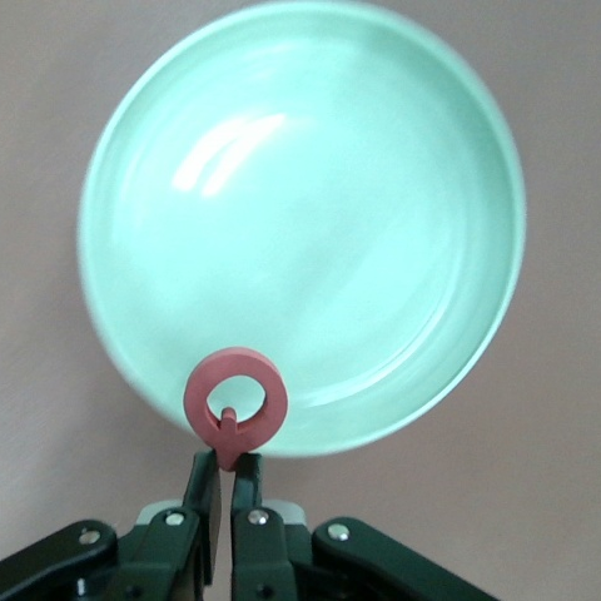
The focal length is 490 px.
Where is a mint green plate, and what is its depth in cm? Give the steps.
Position in the image: (304, 188)
Opposite edges: (79, 229), (523, 229)
Apparent size = 523 − 79 = 444 px
True size ≈ 19.8 cm
Distance from the camera = focal length × true size / apparent size = 490 × 19.8 / 444 = 21.9 cm
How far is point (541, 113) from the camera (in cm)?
23.6
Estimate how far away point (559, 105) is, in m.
0.236
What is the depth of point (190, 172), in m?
0.223
